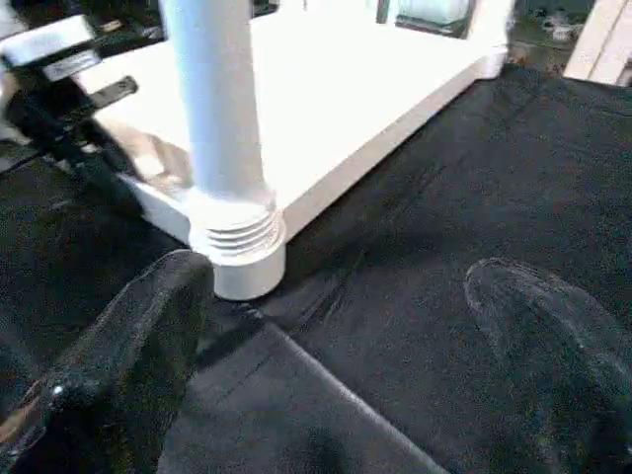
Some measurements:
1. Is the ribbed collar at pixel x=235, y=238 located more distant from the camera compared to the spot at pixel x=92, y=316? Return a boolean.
false
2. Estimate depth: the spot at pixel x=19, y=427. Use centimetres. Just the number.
5.2
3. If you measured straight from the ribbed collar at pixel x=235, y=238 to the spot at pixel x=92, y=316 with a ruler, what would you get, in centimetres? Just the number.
12.1
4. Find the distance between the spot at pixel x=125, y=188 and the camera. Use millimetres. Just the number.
307
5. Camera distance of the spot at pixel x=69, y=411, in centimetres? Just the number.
5.4
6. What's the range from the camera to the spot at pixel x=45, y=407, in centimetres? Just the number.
5.3
